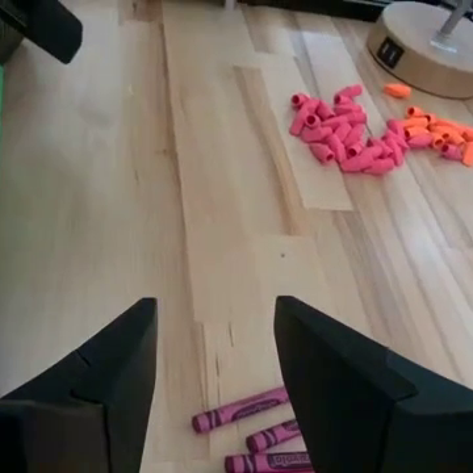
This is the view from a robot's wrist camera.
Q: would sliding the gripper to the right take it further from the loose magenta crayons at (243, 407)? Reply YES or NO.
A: NO
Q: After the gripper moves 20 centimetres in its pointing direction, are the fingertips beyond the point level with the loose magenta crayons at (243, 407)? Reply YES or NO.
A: YES
